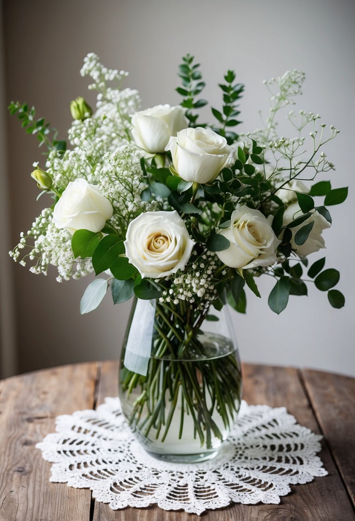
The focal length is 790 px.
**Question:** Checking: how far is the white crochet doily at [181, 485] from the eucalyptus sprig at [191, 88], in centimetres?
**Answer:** approx 51.2 centimetres

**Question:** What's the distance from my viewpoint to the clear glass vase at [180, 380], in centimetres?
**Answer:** Estimated at 96.9 centimetres.

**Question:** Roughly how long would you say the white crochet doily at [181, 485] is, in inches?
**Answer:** Estimated 13.8 inches.

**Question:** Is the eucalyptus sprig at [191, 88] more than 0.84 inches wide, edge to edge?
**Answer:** yes

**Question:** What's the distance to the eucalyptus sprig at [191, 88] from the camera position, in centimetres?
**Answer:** That's 105.7 centimetres.

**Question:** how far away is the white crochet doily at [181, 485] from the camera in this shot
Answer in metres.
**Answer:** About 0.959 metres from the camera.

